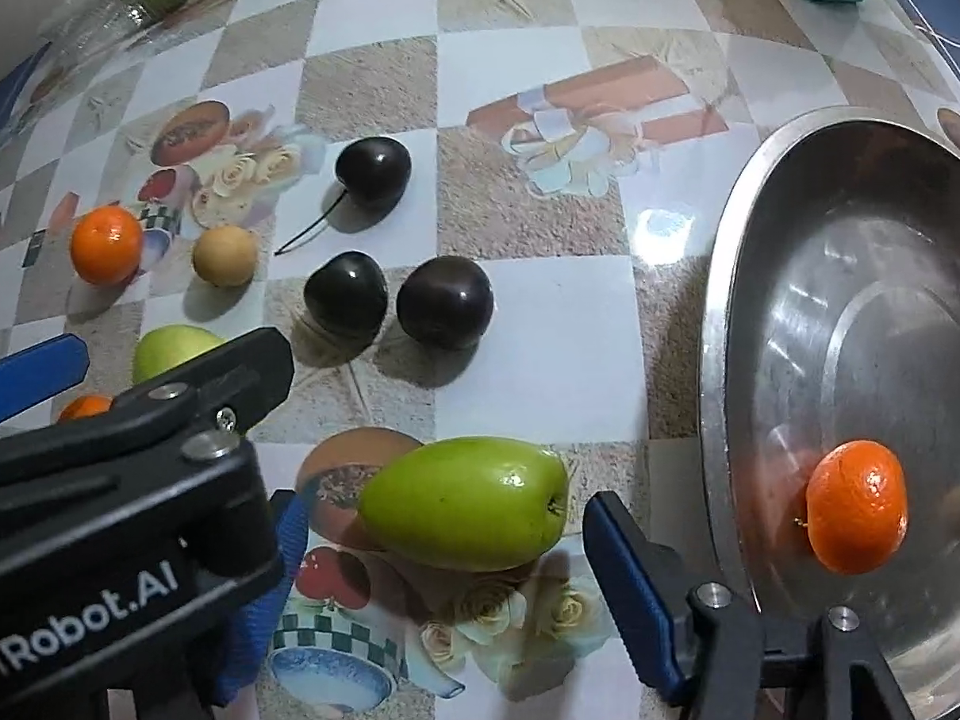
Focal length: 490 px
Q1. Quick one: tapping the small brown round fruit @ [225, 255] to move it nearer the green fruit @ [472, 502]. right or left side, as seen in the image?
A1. Left.

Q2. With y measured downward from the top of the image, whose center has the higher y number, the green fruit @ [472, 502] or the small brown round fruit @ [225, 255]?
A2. The green fruit.

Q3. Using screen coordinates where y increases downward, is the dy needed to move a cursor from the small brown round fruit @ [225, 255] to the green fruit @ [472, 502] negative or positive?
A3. Positive.

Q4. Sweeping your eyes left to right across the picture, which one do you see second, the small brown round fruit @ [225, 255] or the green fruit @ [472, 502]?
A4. The green fruit.

